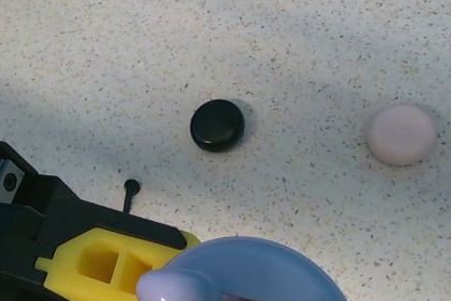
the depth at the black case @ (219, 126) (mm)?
369

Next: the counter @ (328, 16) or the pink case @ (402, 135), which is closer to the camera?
pink case

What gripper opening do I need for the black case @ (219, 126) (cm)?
4.8

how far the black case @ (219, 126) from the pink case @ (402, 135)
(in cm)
14.6

